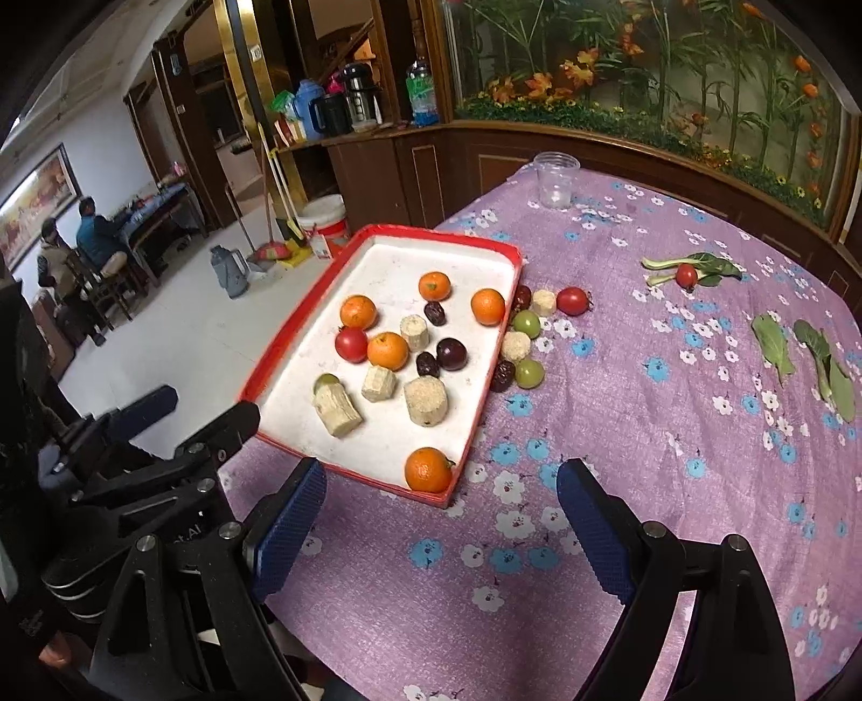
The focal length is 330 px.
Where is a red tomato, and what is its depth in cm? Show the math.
Pixel: (352, 345)
Edges: (349, 362), (352, 328)
Span in pixels = sqrt((352 - 349)^2 + (362 - 328)^2) = 34 px
Physical span: about 3.1 cm
Depth = focal length * physical span / span in pixels = 330 * 3.1 / 34 = 30.1 cm
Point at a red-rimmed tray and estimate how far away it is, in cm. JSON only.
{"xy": [294, 337], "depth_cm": 31.8}
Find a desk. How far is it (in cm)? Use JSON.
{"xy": [620, 432], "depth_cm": 24.2}
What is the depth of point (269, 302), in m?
1.72
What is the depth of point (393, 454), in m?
0.25
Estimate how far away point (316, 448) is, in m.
0.26
